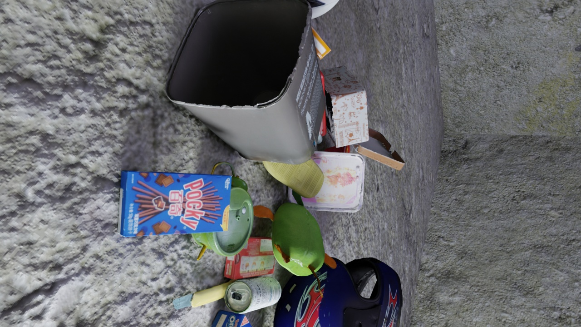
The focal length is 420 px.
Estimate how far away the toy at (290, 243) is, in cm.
85.5
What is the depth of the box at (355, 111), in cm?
97.8
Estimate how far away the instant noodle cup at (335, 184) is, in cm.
98.3
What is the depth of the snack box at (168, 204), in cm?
58.5
